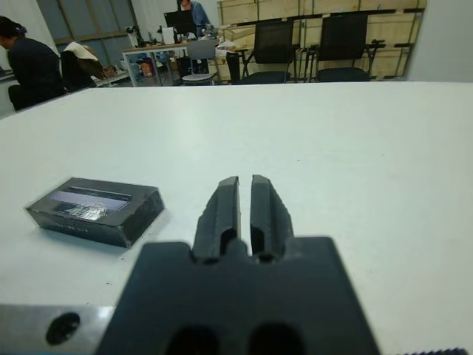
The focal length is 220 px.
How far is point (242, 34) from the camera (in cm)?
257.0
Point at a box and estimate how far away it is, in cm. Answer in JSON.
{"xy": [107, 212], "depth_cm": 19.2}
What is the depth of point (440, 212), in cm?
18.9
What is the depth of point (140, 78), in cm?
377.5
